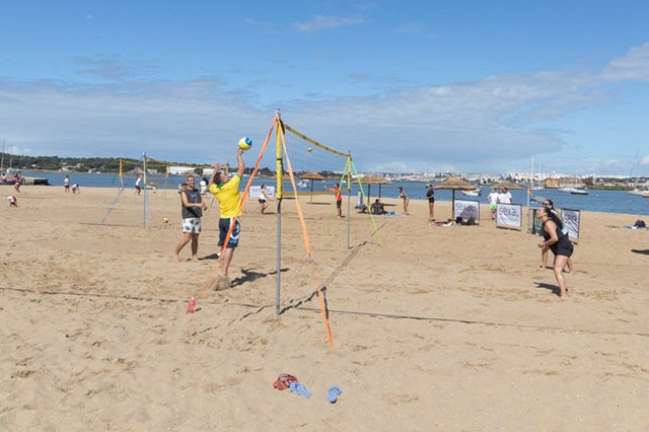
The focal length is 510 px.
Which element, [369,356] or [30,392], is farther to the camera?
[369,356]

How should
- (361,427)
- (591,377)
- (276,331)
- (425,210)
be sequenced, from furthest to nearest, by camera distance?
(425,210) → (276,331) → (591,377) → (361,427)

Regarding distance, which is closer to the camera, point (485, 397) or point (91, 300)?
point (485, 397)

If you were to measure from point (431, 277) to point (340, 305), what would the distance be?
90.3 inches

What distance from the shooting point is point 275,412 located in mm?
3410

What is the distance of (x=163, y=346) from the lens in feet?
14.7

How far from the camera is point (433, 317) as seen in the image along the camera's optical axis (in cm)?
548

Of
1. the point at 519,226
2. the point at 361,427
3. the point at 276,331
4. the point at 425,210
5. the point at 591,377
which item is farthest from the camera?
the point at 425,210

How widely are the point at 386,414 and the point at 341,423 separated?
0.33 m

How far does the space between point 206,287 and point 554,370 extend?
13.5ft

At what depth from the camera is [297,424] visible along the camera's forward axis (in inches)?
129

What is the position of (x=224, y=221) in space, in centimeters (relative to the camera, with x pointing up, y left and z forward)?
(-7, 129, 661)

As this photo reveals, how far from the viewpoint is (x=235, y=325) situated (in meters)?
5.08

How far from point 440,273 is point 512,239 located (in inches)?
226

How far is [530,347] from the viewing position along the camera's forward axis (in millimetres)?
4605

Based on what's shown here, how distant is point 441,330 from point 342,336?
39.9 inches

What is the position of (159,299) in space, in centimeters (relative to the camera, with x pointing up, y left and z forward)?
(-97, 191, 595)

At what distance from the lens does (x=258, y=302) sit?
591cm

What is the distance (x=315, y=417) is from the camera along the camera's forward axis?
337 centimetres

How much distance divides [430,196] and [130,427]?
1599cm

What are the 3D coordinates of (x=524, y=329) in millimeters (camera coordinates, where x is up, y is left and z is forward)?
(-1137, -2013, 5152)

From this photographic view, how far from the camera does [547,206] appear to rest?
25.7ft

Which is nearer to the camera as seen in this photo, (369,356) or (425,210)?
(369,356)
